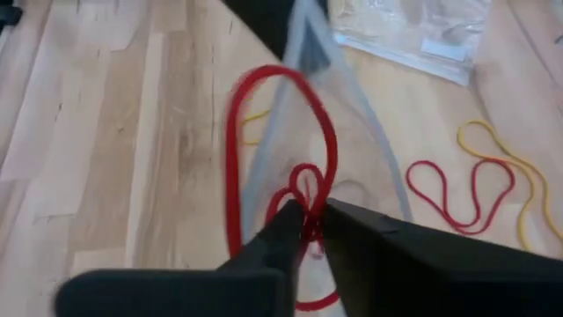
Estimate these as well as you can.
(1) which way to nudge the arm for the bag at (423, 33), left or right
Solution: right
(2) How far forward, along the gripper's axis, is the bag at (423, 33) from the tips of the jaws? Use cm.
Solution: 26.3
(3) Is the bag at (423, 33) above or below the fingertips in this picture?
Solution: above
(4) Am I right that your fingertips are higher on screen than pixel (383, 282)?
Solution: yes
